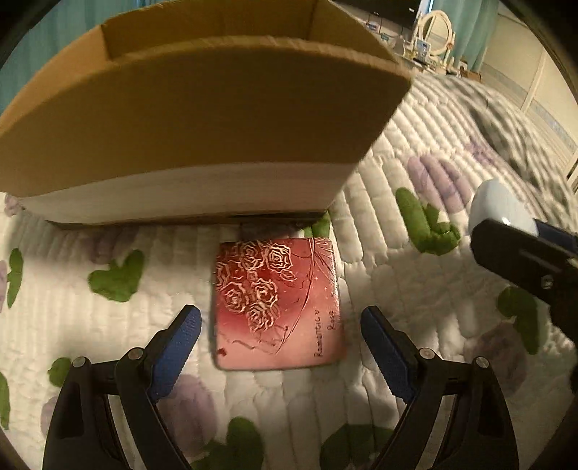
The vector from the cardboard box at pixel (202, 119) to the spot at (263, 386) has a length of 12 cm.
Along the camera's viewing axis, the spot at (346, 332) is 11 cm out.
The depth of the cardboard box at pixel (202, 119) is 5 cm.
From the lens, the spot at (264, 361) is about 10 cm away.
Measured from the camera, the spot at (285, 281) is 12 cm away.
